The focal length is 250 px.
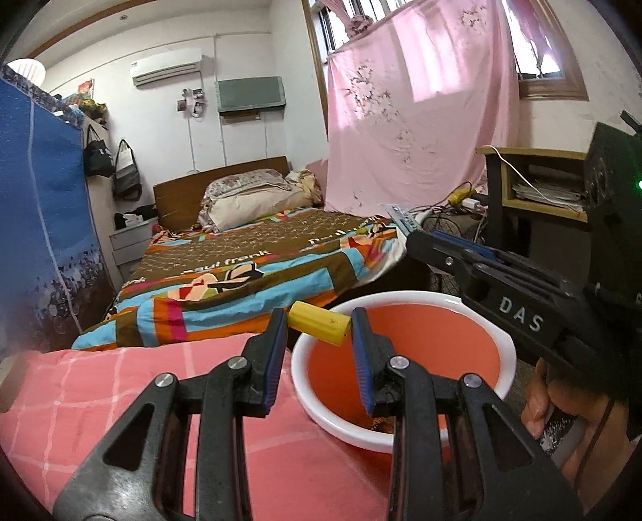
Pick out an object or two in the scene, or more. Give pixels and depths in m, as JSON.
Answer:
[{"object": "crosswise yellow tube", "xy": [320, 328], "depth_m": 0.118}]

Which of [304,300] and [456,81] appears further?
[456,81]

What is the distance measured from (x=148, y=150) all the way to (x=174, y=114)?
0.45 metres

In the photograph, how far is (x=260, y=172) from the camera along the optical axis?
2.05 meters

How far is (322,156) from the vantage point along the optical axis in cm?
198.3

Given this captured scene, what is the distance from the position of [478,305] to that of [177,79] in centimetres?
301.3

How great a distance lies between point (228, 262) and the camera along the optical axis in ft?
3.36

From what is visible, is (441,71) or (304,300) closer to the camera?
(304,300)

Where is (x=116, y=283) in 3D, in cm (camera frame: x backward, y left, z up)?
(-150.8, 162.3, -23.1)

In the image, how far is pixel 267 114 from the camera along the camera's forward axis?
236.6 cm

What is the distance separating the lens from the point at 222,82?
1992 millimetres

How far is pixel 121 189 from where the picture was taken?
5.838ft

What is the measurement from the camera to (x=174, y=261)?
1177 mm

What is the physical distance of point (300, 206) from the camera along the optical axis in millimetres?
2086

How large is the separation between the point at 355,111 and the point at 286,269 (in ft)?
4.17

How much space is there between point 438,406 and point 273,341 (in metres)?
0.07

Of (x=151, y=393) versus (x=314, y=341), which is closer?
(x=151, y=393)

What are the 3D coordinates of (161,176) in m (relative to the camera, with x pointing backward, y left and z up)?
(-2.053, 1.571, 0.807)
